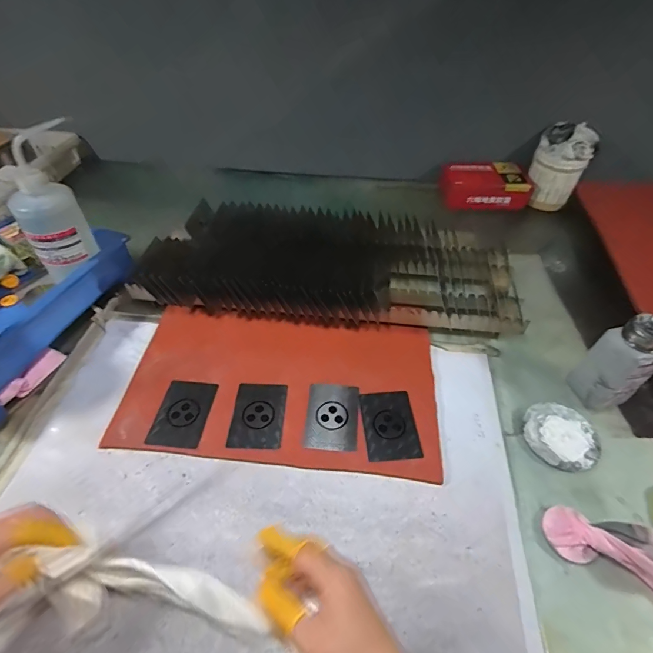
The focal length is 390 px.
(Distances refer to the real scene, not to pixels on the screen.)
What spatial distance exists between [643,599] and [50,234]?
2.497 feet

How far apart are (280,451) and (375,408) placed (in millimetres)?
123

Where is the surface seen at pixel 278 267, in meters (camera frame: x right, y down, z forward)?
(-0.069, -0.085, 0.563)

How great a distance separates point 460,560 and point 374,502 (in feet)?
0.312

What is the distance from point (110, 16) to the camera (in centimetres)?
62.1

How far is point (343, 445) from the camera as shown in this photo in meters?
0.445

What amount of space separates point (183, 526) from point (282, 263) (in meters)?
0.348

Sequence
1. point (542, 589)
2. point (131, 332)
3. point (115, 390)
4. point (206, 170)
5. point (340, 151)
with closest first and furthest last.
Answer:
point (542, 589)
point (115, 390)
point (131, 332)
point (206, 170)
point (340, 151)

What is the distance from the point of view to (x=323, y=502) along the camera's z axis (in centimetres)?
41.3

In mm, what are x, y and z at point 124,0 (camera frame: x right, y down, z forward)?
(-313, -506, 606)

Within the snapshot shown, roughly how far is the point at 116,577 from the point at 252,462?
15.6cm

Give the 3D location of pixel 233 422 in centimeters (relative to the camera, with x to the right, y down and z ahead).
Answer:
(-11.0, 11.3, 46.4)

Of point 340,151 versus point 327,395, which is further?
point 340,151

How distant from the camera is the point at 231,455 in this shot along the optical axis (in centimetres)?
44.1

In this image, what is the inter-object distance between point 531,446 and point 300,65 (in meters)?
0.944

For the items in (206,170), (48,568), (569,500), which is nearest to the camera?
(48,568)

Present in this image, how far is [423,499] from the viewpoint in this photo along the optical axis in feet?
1.353

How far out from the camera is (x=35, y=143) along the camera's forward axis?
995 mm

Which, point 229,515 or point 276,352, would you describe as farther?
point 276,352

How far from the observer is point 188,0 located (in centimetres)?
67.6

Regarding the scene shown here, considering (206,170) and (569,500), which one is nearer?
(569,500)

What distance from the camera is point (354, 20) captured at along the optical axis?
919 mm

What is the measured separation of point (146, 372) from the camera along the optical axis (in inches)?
20.51
